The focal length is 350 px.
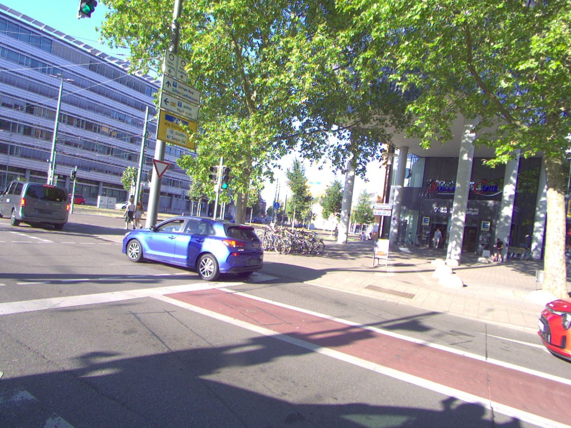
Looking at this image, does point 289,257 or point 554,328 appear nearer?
point 554,328

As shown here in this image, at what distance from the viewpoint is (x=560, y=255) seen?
1165 centimetres

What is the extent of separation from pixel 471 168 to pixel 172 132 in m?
19.0

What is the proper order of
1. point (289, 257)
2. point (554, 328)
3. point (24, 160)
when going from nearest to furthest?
1. point (554, 328)
2. point (289, 257)
3. point (24, 160)

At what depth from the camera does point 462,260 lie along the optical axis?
24803 mm

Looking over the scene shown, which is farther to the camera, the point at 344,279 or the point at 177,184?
the point at 177,184

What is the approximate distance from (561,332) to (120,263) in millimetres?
9426

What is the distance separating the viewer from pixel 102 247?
11.7 meters

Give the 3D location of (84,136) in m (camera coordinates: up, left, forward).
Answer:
(12.87, 34.54, 58.91)

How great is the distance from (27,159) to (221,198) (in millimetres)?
52077

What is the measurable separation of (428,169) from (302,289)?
113ft

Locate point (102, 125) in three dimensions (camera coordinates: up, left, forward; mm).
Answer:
(15181, 32805, 61494)

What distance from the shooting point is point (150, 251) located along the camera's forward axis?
923 cm

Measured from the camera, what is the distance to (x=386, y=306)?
8.28m

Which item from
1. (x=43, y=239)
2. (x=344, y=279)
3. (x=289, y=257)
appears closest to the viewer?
(x=344, y=279)

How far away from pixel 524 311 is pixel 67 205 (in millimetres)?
16570

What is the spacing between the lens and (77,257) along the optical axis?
9.06 metres

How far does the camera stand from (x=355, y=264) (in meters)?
17.1

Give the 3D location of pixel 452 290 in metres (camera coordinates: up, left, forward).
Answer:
(-2.34, -5.29, 11.49)

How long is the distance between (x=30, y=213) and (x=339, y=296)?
12.8 metres

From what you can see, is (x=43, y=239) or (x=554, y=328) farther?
(x=43, y=239)

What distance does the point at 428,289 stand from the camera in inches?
417

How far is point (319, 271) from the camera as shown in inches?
462
